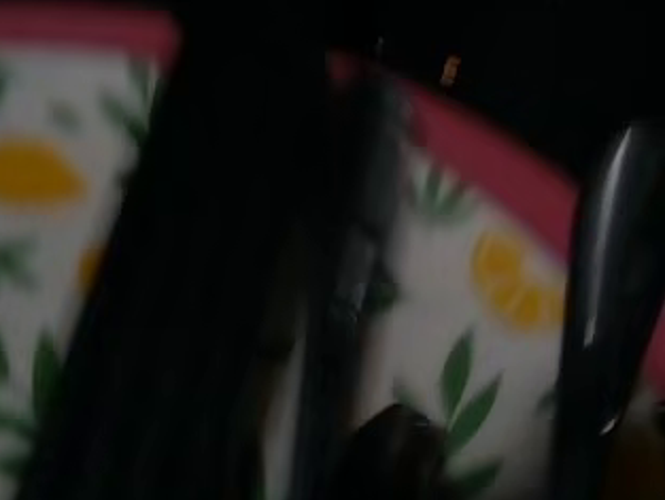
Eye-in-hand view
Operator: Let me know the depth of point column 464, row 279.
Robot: 12.7 cm.
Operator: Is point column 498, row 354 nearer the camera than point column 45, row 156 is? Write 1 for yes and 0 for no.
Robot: 1
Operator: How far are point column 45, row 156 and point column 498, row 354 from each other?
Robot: 8.1 cm.
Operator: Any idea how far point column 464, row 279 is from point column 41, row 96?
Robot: 7.8 cm.
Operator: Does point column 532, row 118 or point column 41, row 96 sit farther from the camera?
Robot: Point column 532, row 118.
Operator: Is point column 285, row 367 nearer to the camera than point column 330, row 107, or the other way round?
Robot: Point column 285, row 367.
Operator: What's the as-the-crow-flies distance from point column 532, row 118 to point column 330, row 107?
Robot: 6.3 cm.
